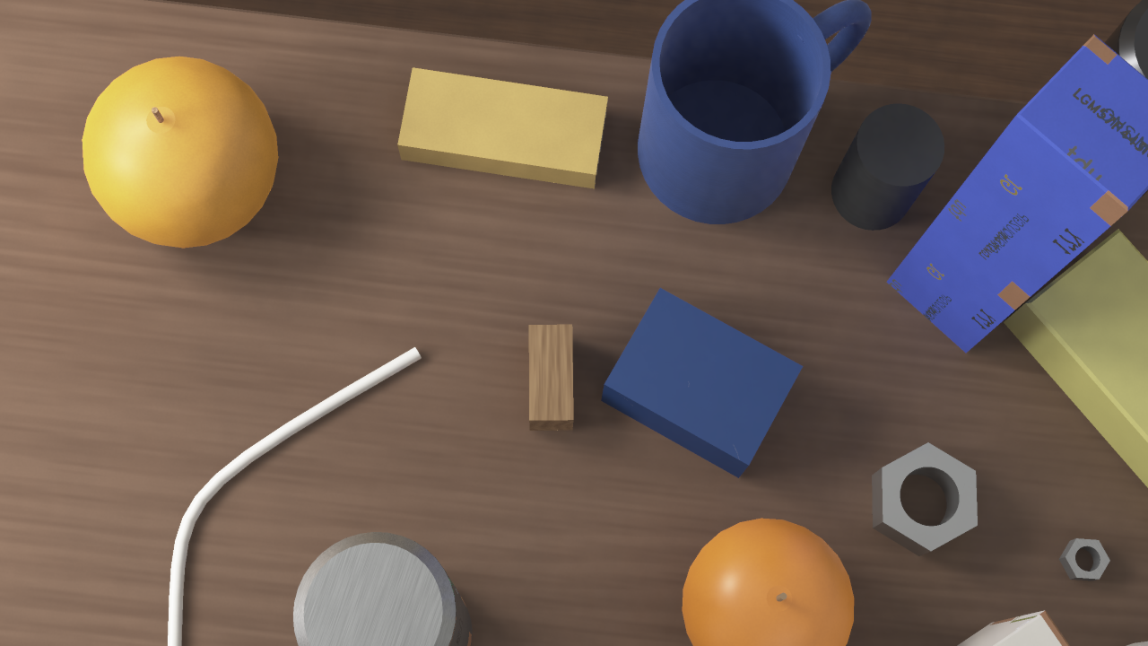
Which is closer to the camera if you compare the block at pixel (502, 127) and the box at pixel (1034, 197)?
the box
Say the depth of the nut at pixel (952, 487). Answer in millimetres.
about 640 mm
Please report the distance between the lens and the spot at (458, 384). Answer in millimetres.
about 662 mm
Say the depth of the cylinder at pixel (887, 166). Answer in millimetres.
about 629 mm
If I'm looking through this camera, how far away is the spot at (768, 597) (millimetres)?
about 581 mm
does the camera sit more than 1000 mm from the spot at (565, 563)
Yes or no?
no
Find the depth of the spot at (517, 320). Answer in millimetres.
about 669 mm
